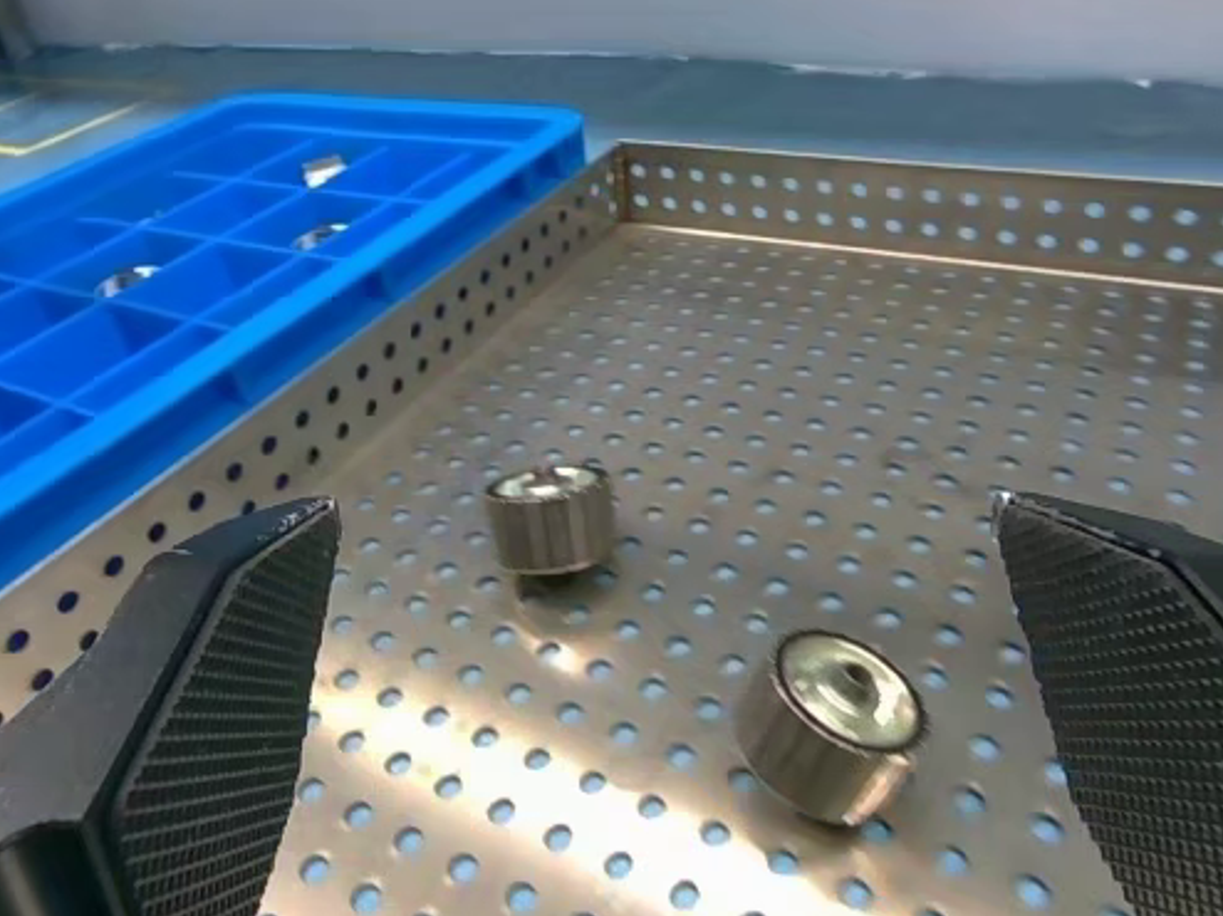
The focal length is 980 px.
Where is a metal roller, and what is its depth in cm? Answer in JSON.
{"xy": [830, 724], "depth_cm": 20.3}
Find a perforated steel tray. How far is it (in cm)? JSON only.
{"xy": [803, 367], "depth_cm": 37.0}
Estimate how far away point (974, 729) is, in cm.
23.3
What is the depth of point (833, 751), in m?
0.200
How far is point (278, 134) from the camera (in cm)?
56.8
